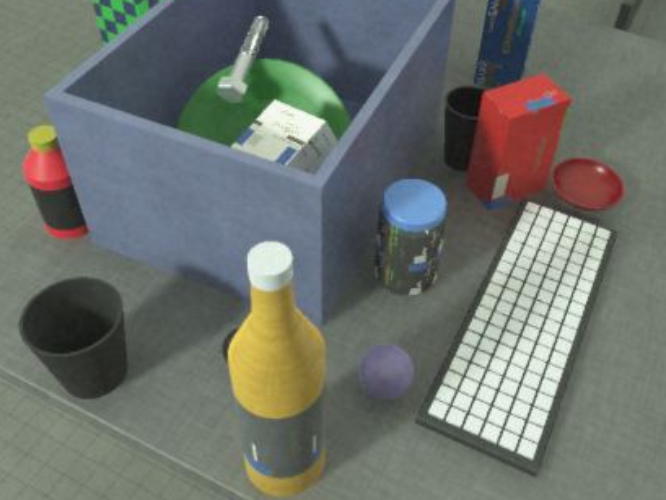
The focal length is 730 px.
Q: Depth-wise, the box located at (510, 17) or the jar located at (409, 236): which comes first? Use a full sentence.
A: From the camera's viewpoint, the closer of the box located at (510, 17) and the jar located at (409, 236) is the jar.
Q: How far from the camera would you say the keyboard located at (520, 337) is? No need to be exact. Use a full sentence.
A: The camera sees the keyboard located at (520, 337) at a depth of 805mm.
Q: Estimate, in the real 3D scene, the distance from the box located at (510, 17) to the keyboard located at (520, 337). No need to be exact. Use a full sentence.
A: Taking depth into account, the box located at (510, 17) and the keyboard located at (520, 337) are 492mm apart.
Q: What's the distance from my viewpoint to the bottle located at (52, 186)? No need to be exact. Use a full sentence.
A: Relative to the camera, the bottle located at (52, 186) sits at a depth of 849mm.
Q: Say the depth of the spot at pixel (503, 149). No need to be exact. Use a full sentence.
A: The depth of the spot at pixel (503, 149) is 868mm.
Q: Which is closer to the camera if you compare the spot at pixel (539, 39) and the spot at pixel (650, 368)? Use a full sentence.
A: Comparing how far the spot at pixel (539, 39) and the spot at pixel (650, 368) are from the camera, the nearer is the spot at pixel (650, 368).
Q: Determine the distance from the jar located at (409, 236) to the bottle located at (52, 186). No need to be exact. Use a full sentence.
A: The Euclidean distance from the jar located at (409, 236) to the bottle located at (52, 186) measures 402mm.
